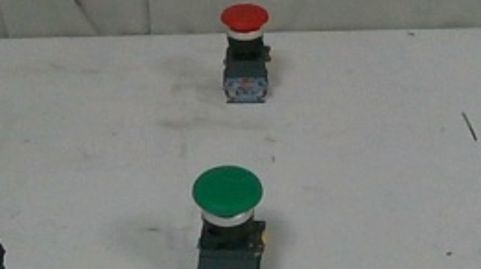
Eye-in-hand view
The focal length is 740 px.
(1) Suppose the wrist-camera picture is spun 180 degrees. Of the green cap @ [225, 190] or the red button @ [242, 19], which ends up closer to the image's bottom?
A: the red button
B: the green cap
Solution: A
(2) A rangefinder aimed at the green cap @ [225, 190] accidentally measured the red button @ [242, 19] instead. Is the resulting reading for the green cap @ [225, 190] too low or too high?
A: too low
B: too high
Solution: B
